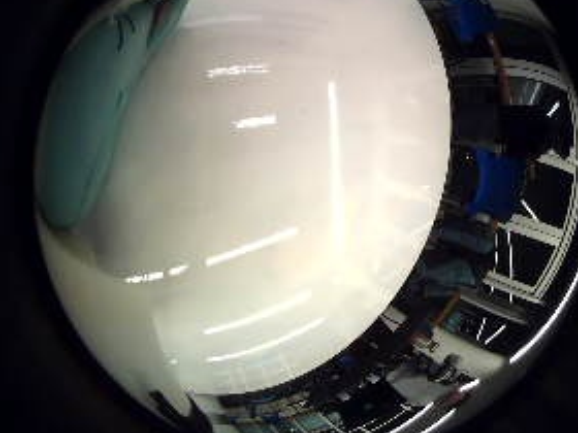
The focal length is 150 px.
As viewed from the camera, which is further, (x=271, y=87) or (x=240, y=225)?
(x=240, y=225)

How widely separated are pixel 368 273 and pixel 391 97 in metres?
0.204

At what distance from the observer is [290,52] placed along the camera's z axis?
0.059 meters

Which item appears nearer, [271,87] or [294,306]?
[271,87]

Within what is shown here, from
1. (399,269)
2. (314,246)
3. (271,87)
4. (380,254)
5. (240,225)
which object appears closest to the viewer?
(271,87)

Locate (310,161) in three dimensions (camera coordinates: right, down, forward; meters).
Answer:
(0.014, -0.035, 0.095)

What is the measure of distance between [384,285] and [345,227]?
18.1cm

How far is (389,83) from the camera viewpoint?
0.086 metres

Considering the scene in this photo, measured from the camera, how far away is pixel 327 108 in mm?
82

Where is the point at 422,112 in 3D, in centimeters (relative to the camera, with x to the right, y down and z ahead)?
(16.4, -12.3, 11.5)

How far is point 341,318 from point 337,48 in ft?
1.021

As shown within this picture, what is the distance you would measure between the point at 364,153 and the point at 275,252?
0.104m

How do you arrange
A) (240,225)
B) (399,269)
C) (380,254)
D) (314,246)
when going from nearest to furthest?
1. (240,225)
2. (314,246)
3. (380,254)
4. (399,269)

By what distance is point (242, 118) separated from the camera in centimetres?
7.1

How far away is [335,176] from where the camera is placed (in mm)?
107

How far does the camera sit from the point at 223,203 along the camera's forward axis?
8.7 centimetres

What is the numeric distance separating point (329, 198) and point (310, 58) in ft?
0.330

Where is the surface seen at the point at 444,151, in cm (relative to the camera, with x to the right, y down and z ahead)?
(28.2, -10.3, 17.2)

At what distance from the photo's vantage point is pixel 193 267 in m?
0.095

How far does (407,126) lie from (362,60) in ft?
0.293

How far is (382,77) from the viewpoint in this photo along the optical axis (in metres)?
0.082

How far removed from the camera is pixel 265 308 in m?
0.134

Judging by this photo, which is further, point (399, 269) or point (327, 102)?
point (399, 269)
